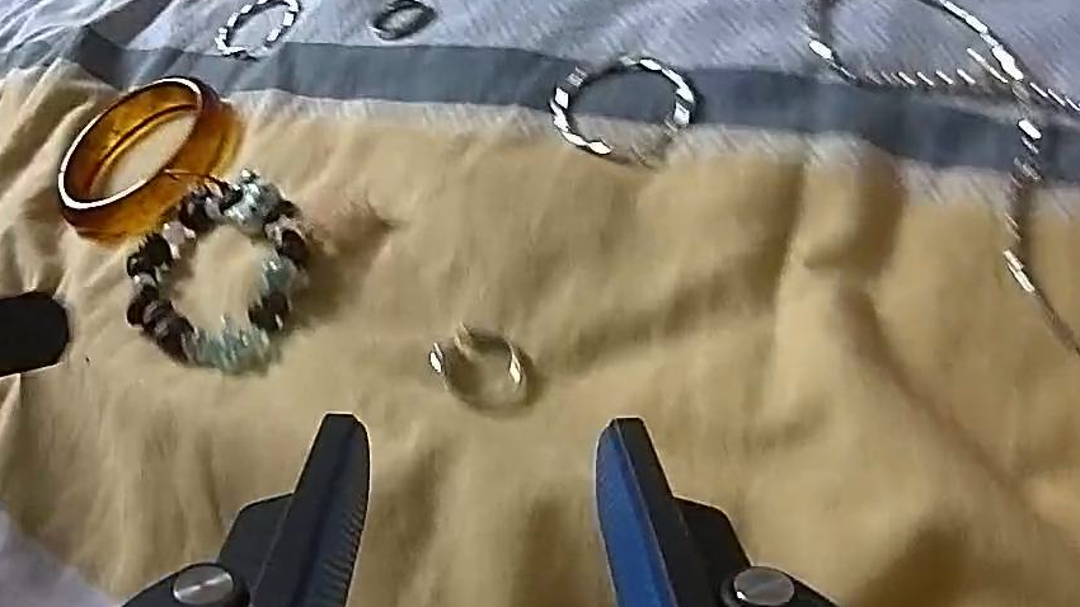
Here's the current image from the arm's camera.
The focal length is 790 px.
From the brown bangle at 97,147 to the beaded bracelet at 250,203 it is 11.7cm.
